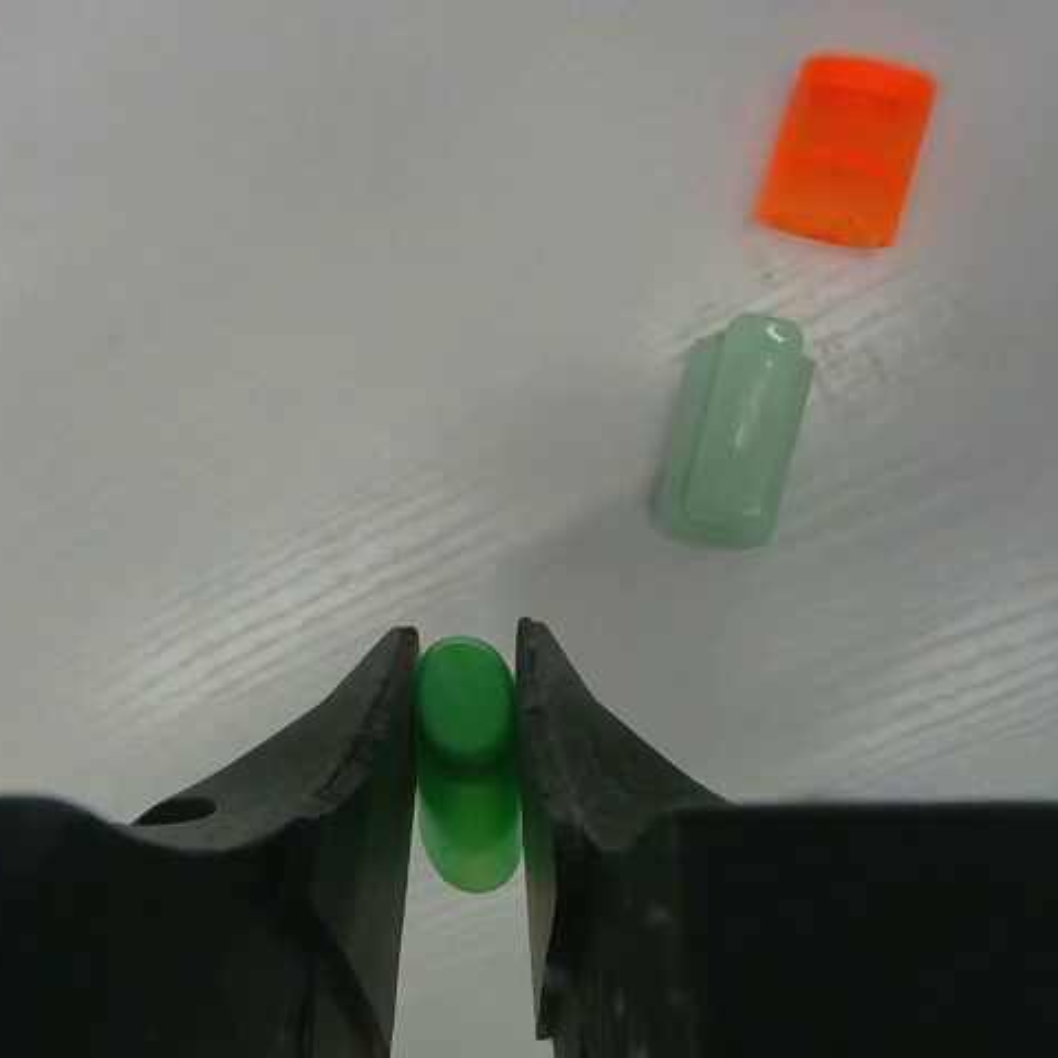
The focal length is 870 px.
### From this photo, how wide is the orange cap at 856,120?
about 2.6 centimeters

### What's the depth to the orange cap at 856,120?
about 16.3 centimeters

